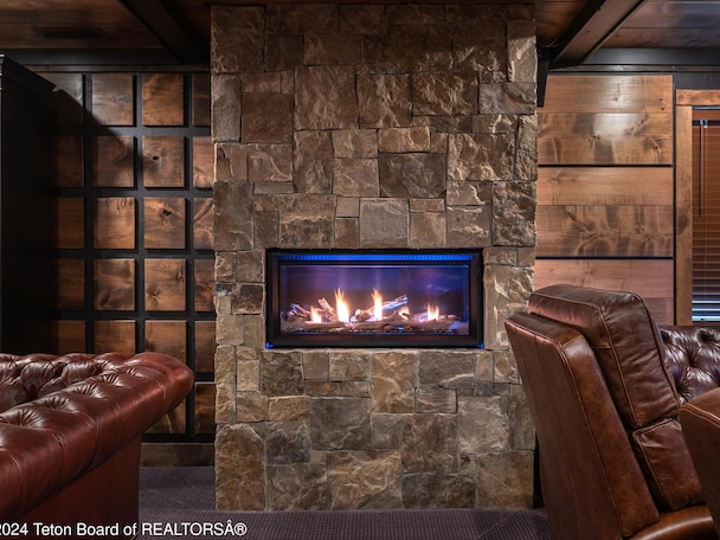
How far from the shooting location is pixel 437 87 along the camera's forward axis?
2686 mm

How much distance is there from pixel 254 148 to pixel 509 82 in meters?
1.22

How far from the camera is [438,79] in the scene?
269 centimetres

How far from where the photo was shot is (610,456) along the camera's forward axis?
1333 mm

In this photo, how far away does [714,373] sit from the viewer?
7.33ft

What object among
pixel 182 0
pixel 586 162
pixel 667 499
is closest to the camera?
pixel 667 499

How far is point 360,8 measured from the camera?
2.67m

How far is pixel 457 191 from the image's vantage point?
2.69m

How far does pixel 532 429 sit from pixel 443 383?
1.54ft

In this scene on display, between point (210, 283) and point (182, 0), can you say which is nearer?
point (182, 0)

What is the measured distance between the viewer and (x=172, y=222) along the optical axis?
10.9ft

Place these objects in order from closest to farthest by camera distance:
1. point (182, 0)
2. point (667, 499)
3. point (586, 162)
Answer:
point (667, 499), point (182, 0), point (586, 162)

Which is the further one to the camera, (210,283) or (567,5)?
(210,283)

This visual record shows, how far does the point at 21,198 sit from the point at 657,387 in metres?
3.10

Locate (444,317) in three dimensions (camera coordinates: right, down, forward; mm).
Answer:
(409, 232, 2803)

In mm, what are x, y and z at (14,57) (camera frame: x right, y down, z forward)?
(-1973, -1215, 3311)

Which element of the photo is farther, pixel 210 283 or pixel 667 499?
pixel 210 283

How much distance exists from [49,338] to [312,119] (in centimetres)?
203

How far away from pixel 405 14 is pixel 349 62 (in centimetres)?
34

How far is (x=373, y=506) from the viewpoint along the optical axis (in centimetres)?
269

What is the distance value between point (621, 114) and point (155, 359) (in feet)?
9.14

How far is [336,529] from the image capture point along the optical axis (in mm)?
2488

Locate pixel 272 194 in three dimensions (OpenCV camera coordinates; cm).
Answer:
(-40, -35, 268)
